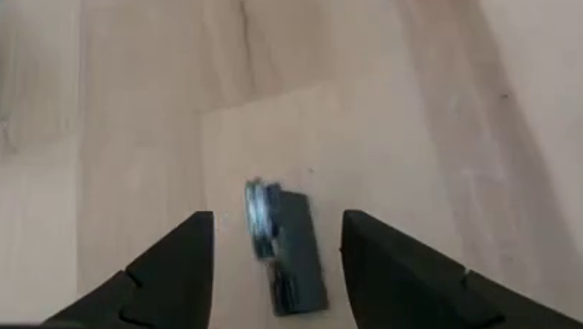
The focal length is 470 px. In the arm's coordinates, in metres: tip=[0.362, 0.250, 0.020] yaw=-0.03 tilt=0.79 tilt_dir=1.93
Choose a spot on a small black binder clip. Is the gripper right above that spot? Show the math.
Small black binder clip: pixel (284, 248)
Where the gripper would land: (295, 242)
Gap right in the image ≈ -0.003 m
Gap up in the image ≈ -0.002 m
Image right, in the arm's axes = (cos(yaw), sin(yaw)) = (cos(-0.03), sin(-0.03)) = (1.000, -0.030)
Image up, in the arm's axes = (-sin(yaw), cos(yaw)) = (0.030, 1.000)
Move = gap right × image right + gap up × image up = -0.003 × (1.000, -0.030) + (-0.002) × (0.030, 1.000) = (-0.003, -0.002) m
New position = tip + move = (0.362, 0.250) + (-0.003, -0.002) = (0.359, 0.248) m
Length of the move = √((-0.003)² + (-0.002)²) = 0.004 m
Lined up (within 0.02 m)? 0.004 < 0.02, so yes
